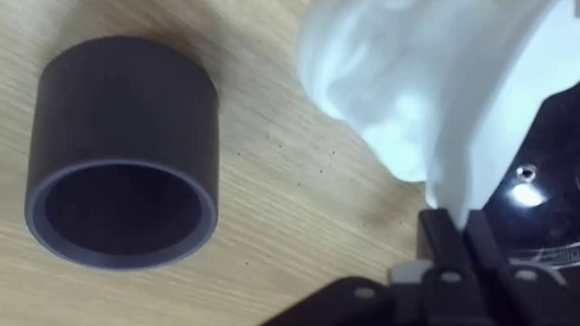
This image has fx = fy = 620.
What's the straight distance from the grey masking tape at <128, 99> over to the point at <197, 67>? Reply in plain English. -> It comes to 58 millimetres.
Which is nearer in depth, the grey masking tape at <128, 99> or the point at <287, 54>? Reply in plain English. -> The grey masking tape at <128, 99> is nearer.
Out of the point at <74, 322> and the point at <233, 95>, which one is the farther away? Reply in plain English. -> The point at <74, 322>, by depth.
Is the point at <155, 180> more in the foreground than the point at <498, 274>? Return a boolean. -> False
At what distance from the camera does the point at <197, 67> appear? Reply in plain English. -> 337 millimetres, roughly.
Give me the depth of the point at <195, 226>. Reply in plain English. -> Somewhere near 308 millimetres.
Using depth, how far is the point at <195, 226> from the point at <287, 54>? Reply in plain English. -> Best guess: 107 millimetres.
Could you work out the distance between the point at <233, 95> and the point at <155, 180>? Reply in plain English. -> Around 66 millimetres, point to point.
